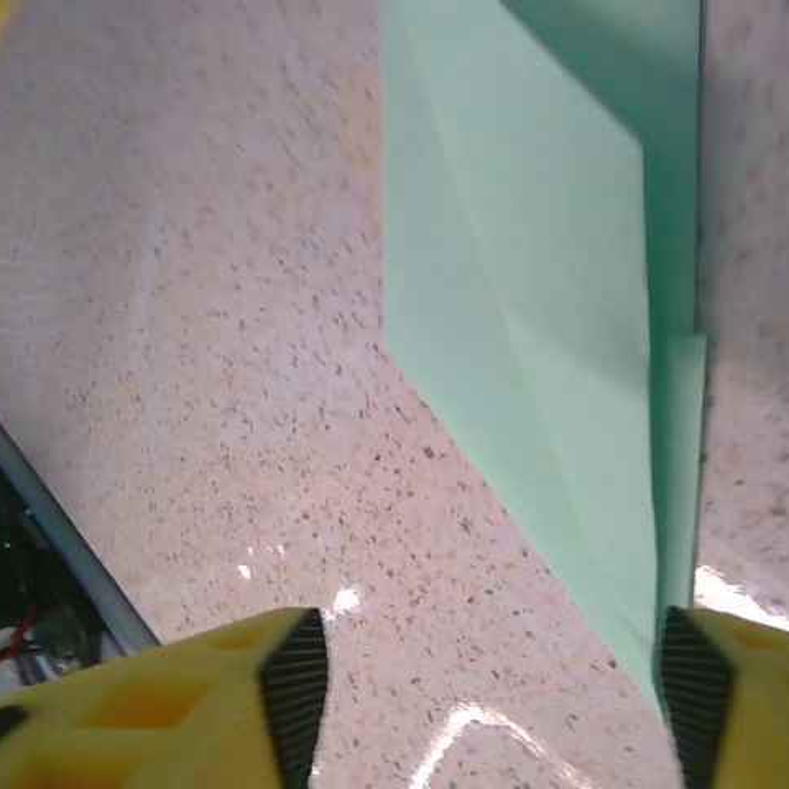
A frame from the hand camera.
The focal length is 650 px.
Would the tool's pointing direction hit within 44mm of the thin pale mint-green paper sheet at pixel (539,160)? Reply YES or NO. NO.
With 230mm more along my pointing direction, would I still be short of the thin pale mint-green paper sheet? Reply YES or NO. NO.
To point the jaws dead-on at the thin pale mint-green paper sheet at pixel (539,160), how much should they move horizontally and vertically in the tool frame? Right by 11mm; up by 56mm.
